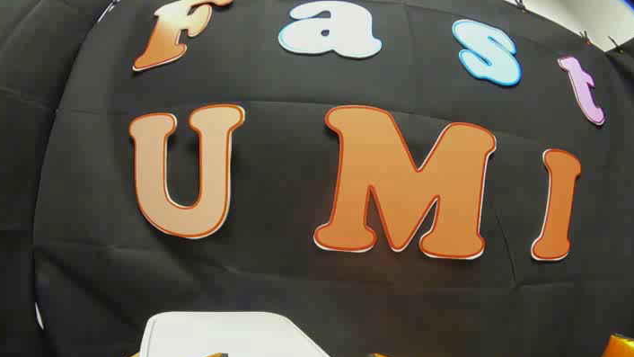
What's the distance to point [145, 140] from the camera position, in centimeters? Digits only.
61

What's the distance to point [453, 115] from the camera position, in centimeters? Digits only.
57

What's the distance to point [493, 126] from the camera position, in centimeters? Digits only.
57

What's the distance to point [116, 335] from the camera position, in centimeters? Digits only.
59

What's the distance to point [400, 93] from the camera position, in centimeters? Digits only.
58

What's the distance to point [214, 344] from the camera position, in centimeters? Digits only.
28

